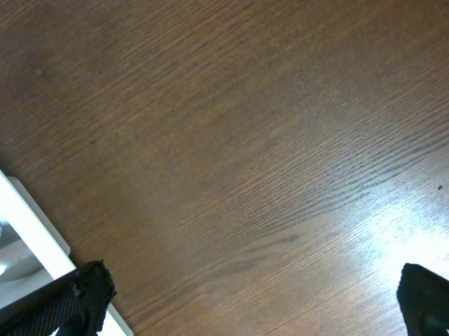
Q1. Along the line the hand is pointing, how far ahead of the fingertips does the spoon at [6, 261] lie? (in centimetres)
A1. 12.0

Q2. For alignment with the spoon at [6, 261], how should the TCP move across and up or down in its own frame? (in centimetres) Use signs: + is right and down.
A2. [-20.3, 10.3]

